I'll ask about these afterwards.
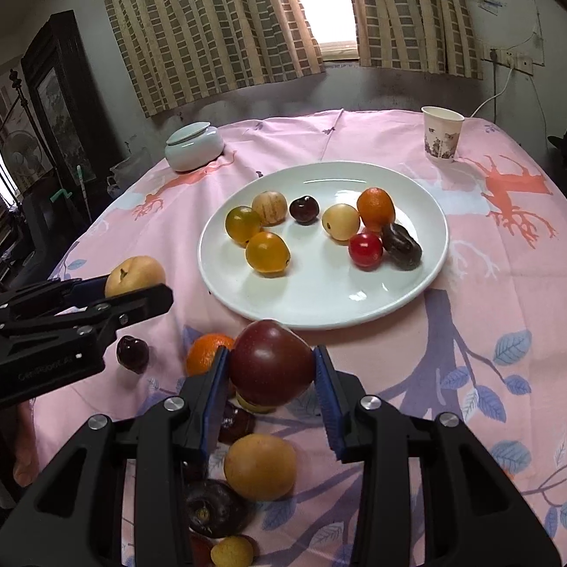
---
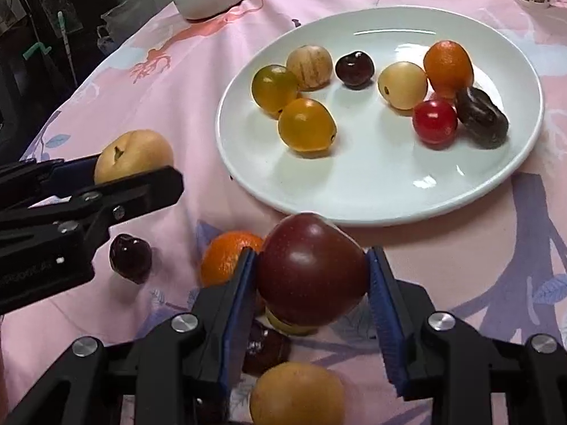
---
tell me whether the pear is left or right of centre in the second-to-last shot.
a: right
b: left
b
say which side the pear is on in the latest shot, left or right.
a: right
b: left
b
